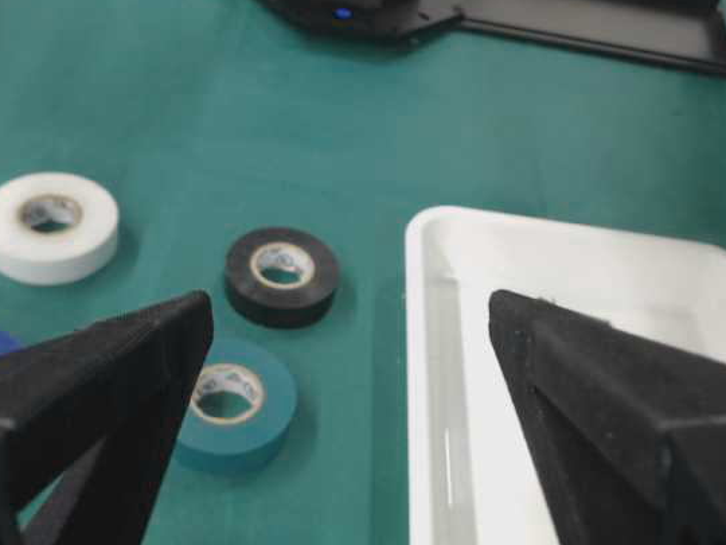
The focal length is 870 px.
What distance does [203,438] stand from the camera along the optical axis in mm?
410

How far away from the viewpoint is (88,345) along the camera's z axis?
0.12m

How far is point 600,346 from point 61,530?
7.6cm

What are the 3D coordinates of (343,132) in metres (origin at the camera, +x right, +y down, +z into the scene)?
(-0.014, -0.101, 0.631)

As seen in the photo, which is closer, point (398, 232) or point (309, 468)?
point (309, 468)

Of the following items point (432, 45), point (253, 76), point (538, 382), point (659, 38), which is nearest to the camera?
point (538, 382)

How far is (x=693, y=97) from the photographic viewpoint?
0.77 m

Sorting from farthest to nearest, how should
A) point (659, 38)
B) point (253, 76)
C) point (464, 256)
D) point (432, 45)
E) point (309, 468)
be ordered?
1. point (659, 38)
2. point (432, 45)
3. point (253, 76)
4. point (464, 256)
5. point (309, 468)

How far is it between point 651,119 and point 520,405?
25.21 inches

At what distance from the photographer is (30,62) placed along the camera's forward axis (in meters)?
0.62

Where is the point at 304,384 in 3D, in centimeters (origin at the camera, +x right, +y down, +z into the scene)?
(-3.1, 5.9, 46.1)

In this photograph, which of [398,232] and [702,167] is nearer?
[398,232]

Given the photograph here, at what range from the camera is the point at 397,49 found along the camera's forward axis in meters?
0.73

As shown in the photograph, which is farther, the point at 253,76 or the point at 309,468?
the point at 253,76

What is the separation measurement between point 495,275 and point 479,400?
9.6 centimetres

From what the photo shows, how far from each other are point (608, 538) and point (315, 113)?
0.55m

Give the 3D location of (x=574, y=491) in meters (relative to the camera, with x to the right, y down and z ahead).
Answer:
(0.030, 0.031, 0.121)

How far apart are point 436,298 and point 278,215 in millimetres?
115

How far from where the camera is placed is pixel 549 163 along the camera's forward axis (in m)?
0.65

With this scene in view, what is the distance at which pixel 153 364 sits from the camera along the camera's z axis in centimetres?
12.5

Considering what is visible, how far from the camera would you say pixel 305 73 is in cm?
67.8

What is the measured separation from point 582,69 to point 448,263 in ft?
1.05

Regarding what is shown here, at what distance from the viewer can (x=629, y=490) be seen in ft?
0.39
